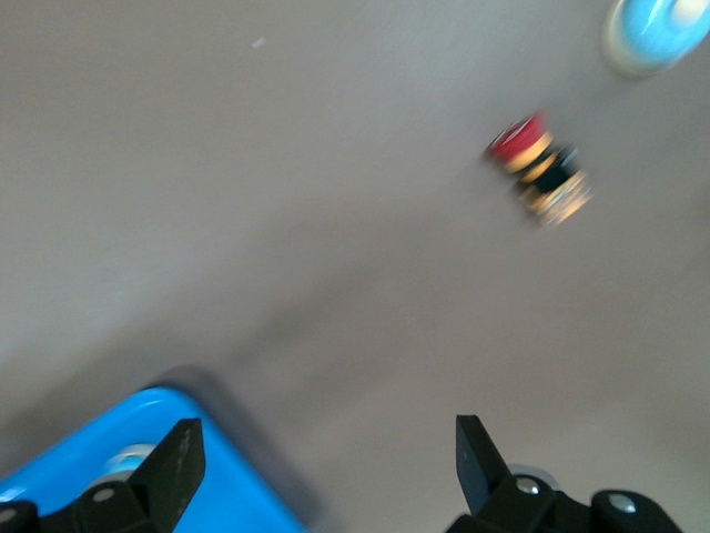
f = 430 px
- the point at (326, 301) z distance from camera: 38cm
- depth reading for the point at (295, 389): 40cm
- estimated depth of the point at (115, 441): 42cm
- viewer distance to the point at (602, 323): 37cm
- 3D dist the point at (295, 389) to the point at (634, 389): 31cm
- the point at (189, 151) → the point at (115, 441) length: 29cm
- the point at (280, 209) depth from viewpoint: 36cm
- real distance the point at (602, 323) to the point at (326, 301): 24cm
